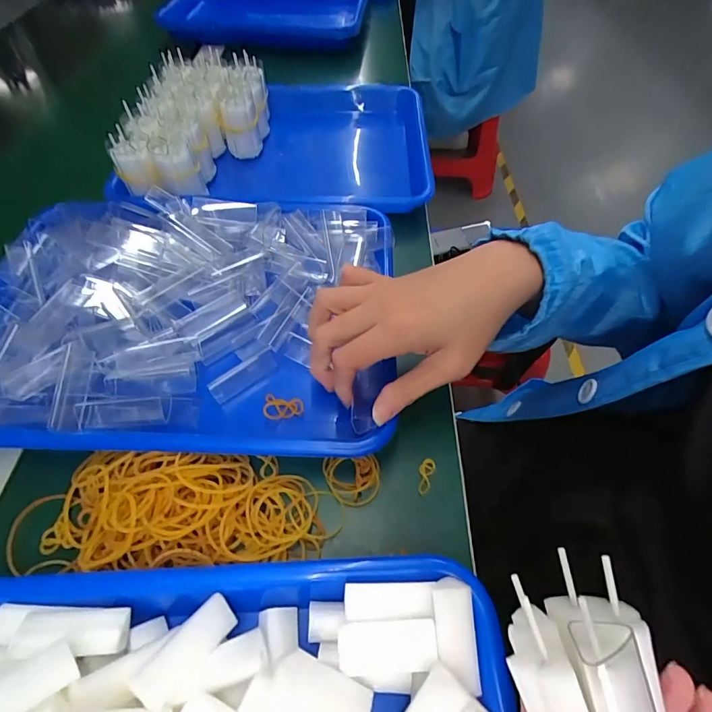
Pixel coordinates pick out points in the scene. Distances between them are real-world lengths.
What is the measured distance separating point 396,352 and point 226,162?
0.355 metres

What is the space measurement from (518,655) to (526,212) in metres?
1.755

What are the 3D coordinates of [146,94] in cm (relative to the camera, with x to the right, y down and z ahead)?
(-22.3, -27.9, 44.3)

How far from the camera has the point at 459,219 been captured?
1.634 m

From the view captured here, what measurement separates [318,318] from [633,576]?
0.804 ft

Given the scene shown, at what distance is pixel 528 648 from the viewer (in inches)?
5.57

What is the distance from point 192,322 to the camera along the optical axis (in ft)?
1.058

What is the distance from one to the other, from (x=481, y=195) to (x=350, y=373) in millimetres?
1613

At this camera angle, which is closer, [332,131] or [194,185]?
[194,185]

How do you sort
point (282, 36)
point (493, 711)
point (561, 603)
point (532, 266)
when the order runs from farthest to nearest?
1. point (282, 36)
2. point (532, 266)
3. point (493, 711)
4. point (561, 603)

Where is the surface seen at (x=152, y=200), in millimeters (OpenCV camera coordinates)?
(-183, -140, 374)

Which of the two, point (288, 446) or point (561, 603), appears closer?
point (561, 603)

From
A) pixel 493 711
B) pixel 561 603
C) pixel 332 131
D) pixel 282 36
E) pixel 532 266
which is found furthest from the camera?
pixel 282 36

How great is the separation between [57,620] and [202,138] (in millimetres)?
412

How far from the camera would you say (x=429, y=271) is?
27.0 centimetres

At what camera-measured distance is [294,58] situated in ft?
2.169

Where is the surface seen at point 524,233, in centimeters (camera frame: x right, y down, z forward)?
(10.5, -7.6, 25.9)

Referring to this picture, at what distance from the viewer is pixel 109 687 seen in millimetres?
173

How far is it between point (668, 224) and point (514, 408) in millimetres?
198

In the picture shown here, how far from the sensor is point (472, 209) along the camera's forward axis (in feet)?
5.388

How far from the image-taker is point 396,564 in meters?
0.216

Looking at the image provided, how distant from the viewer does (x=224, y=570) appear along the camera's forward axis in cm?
21.3
